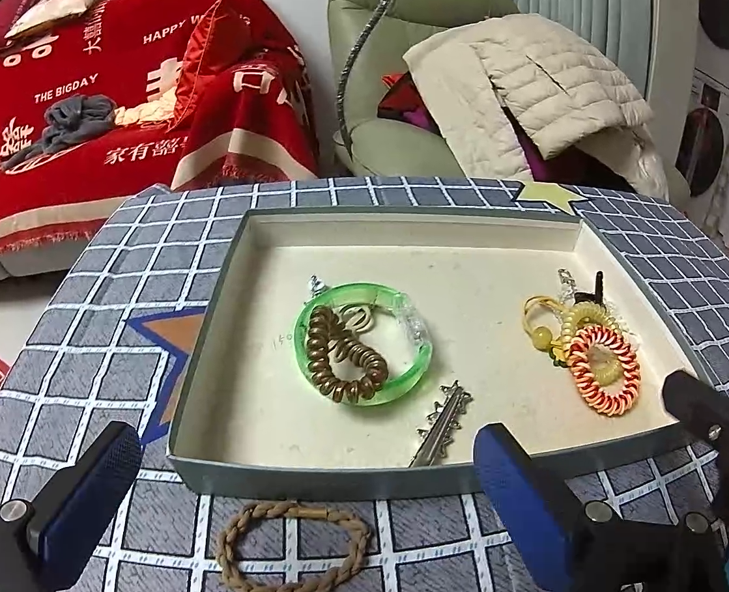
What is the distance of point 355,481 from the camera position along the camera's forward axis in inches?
5.60

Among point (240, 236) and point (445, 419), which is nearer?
point (445, 419)

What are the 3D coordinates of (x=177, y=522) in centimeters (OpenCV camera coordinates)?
(-7.9, 10.0, 14.2)

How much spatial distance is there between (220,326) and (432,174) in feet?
1.680

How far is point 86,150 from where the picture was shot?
33.43 inches

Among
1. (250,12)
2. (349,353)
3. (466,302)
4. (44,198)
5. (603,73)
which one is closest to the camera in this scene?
(349,353)

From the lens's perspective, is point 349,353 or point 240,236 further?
point 240,236

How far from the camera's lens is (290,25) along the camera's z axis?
1.324 m

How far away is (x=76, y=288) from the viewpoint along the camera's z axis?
259 millimetres

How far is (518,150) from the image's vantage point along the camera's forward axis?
2.026ft

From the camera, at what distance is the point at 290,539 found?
0.143 m

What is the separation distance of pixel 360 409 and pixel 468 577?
0.099m

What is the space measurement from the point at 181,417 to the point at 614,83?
3.059 feet

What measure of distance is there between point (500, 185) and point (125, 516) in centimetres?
45.8

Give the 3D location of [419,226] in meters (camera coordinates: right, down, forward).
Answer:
(0.044, -0.055, 0.314)

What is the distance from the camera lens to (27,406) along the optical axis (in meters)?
0.172

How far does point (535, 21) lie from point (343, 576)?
1.040m

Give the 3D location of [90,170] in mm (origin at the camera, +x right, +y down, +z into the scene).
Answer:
(-688, -335, 818)

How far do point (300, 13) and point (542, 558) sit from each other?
173.7 cm

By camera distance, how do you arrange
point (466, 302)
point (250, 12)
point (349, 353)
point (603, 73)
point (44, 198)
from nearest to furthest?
point (349, 353) → point (466, 302) → point (603, 73) → point (44, 198) → point (250, 12)

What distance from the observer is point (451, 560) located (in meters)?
0.139

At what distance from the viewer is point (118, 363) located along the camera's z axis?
0.209 m

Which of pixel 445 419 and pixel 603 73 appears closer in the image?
pixel 445 419
